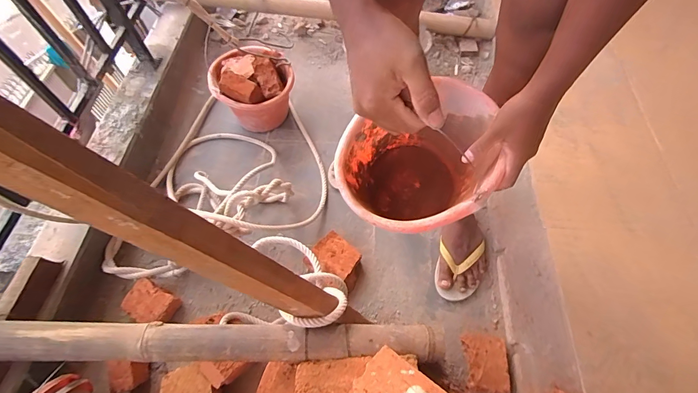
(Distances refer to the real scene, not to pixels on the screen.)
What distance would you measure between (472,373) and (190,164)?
2.902ft

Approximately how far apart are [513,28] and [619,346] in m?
0.64

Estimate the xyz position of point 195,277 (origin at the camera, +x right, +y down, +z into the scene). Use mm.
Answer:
(-365, 194, 850)

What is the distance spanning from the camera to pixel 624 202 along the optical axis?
2.912ft

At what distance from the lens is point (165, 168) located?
999mm

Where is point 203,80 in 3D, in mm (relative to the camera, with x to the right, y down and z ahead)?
(-491, -391, 1207)

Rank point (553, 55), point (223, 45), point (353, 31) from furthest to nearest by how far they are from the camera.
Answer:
point (223, 45) > point (553, 55) > point (353, 31)

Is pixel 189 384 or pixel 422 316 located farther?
pixel 422 316

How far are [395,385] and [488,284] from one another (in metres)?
0.41

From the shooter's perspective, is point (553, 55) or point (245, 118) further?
point (245, 118)

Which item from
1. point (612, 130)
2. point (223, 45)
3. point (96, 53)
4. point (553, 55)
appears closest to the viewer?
point (553, 55)

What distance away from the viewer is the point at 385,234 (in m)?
0.90

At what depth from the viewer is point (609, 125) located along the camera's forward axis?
98.2cm

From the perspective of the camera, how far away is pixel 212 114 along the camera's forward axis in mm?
1129

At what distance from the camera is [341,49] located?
1.25 m

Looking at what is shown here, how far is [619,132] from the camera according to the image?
0.97m

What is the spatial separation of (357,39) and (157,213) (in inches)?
9.81

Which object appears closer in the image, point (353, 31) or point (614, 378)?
point (353, 31)

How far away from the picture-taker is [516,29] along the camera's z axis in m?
0.48

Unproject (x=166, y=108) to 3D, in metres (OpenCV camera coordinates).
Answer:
(-0.544, -0.263, 1.062)

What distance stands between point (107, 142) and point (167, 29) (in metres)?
0.46

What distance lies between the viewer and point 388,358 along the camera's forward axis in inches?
21.03

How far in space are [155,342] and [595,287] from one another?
0.87 metres
